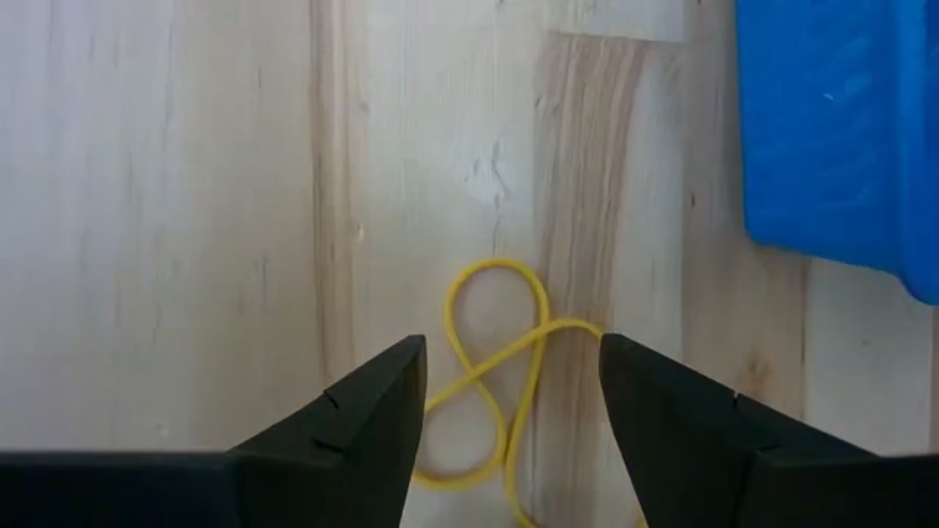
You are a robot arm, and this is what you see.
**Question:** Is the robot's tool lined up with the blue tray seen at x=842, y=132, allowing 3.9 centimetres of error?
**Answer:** nope

